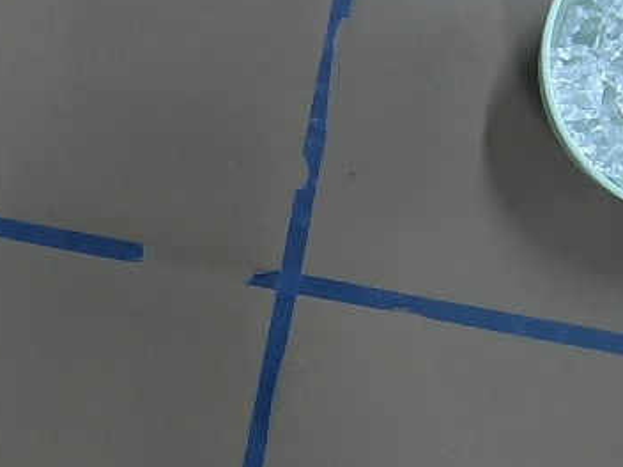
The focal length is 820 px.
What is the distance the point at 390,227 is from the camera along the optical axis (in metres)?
0.40

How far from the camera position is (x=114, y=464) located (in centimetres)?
39.7

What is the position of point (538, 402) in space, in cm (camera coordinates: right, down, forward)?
(10.8, 8.0, 39.8)

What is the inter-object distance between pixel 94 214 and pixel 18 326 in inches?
2.57

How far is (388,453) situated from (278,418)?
0.180 feet

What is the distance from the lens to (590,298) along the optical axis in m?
0.40

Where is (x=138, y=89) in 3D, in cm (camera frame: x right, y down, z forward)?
(-8.5, -7.1, 39.8)

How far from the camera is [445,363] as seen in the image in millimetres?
398

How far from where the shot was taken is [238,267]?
1.304 feet

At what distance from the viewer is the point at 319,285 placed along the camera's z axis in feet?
1.30

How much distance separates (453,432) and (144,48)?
239 mm

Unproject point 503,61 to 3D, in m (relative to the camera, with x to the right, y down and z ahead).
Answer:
(0.093, -0.084, 0.397)

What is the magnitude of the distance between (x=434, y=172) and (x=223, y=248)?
0.11m

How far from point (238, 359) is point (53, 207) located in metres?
0.12

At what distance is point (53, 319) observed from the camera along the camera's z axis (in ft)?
1.30

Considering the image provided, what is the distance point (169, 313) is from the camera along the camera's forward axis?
0.40 metres

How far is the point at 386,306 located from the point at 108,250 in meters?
0.14

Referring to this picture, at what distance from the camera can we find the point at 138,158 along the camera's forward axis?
398 mm
